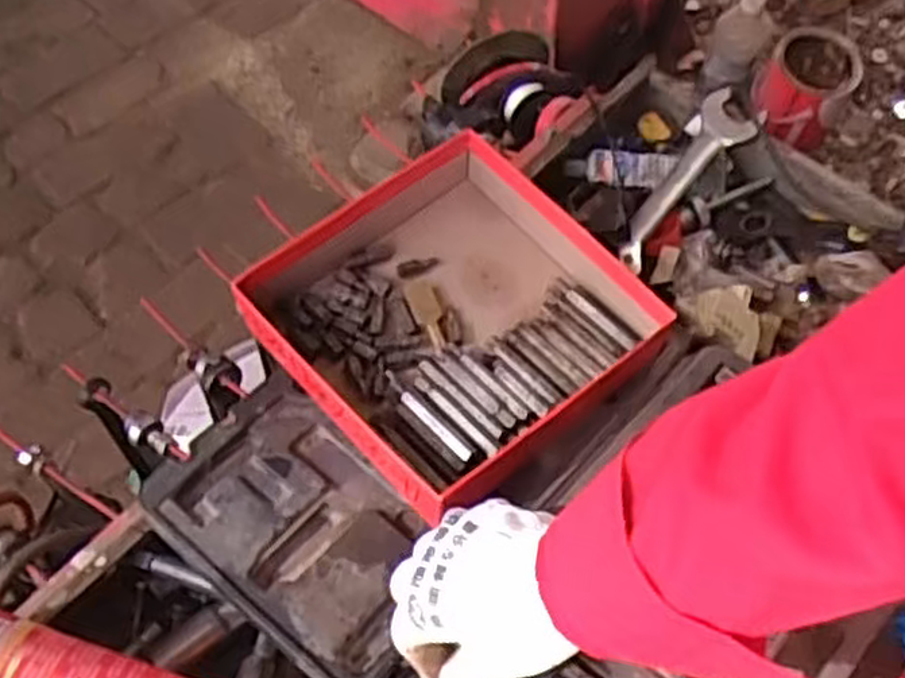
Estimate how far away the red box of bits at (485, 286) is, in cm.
64.5
